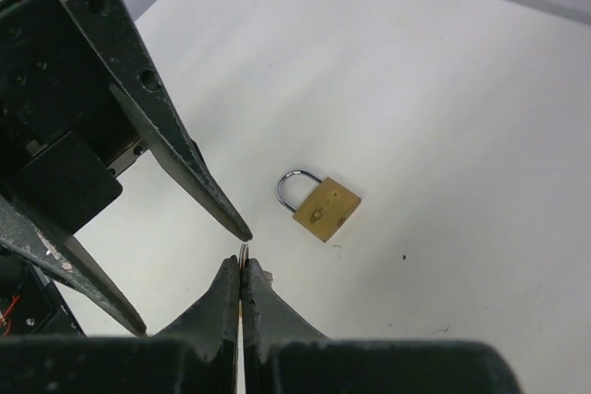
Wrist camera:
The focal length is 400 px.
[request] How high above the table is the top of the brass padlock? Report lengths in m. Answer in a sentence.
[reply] The top of the brass padlock is 0.017 m above the table.
